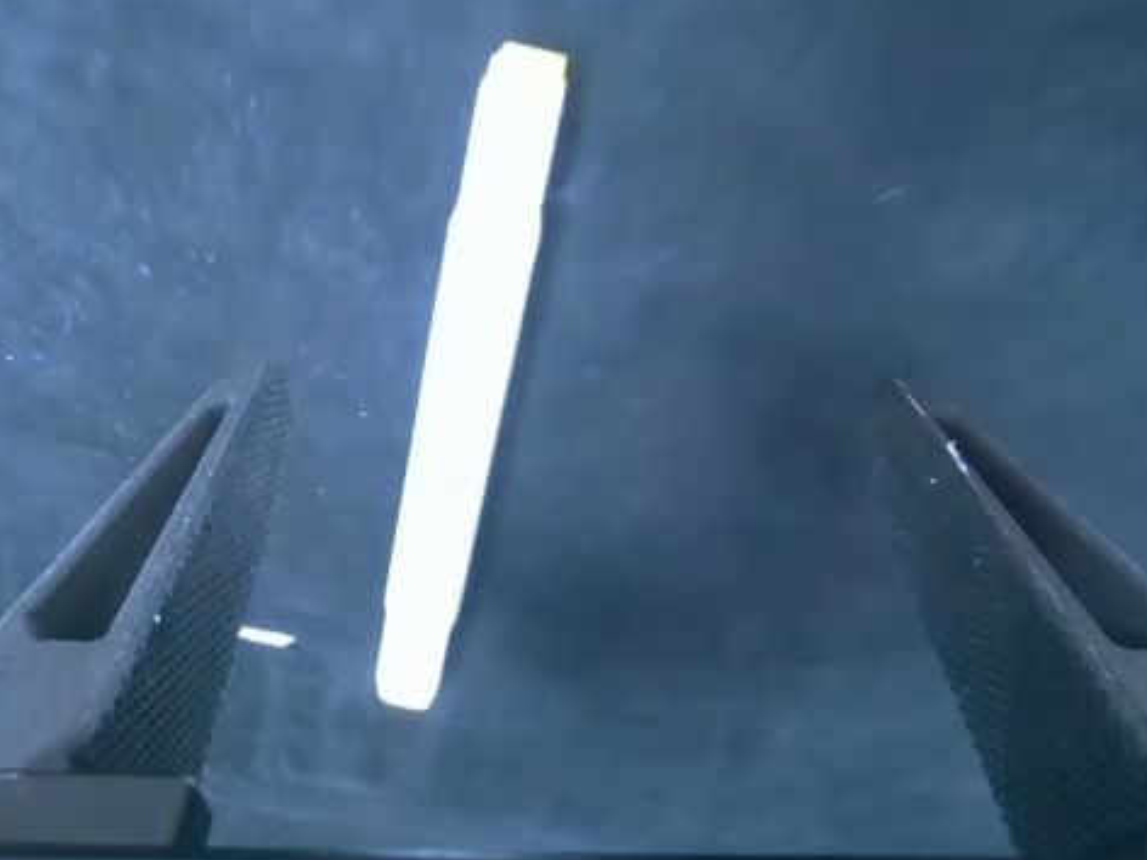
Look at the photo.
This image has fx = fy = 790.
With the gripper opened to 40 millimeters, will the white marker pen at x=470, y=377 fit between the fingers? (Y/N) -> Y
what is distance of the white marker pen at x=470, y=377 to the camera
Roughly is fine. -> 0.17 meters
